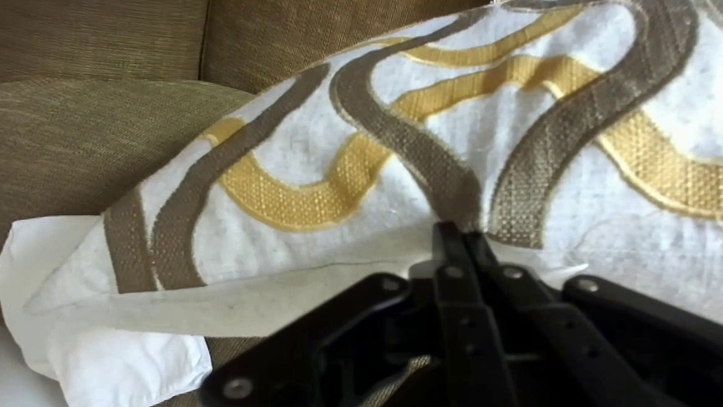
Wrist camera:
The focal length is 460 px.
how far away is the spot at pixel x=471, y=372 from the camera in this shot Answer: That's 0.080 m.
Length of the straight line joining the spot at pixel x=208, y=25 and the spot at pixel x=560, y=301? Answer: Looks like 0.918 m.
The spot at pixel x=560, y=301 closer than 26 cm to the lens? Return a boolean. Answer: True
